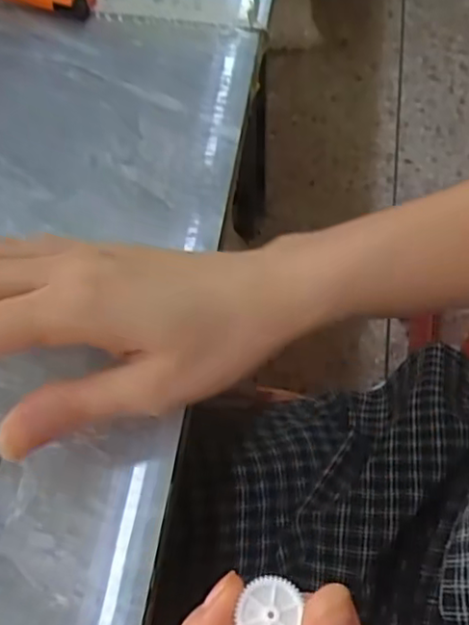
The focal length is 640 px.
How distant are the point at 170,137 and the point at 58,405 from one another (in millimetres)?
180

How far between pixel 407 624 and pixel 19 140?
33.4cm

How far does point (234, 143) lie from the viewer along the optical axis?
1.179 feet

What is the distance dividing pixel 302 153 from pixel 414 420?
1048 mm

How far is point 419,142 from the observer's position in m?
1.392

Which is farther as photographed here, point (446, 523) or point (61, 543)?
point (446, 523)

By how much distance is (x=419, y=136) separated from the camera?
140.4cm

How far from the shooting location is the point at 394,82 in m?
1.487

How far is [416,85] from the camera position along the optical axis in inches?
58.37

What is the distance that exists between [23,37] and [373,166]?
1049mm

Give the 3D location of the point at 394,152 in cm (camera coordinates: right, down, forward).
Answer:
(34.7, -34.7, 137.7)

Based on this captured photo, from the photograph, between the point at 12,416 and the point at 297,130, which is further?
the point at 297,130

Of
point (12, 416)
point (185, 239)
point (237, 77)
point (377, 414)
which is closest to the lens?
point (12, 416)

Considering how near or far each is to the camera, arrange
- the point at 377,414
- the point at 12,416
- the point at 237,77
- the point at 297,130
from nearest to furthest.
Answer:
1. the point at 12,416
2. the point at 237,77
3. the point at 377,414
4. the point at 297,130

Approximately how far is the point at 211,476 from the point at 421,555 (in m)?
0.125

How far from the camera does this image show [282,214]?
129.1 centimetres

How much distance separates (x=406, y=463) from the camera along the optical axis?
0.354m

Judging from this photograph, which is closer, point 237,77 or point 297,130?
point 237,77

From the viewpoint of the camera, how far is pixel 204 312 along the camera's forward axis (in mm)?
243

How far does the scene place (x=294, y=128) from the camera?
1.398 m

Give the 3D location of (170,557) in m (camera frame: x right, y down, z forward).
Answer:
(-0.033, 0.126, 0.334)

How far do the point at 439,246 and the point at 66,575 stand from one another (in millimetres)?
207

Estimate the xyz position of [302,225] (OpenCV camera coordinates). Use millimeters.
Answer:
(138, -175, 1290)
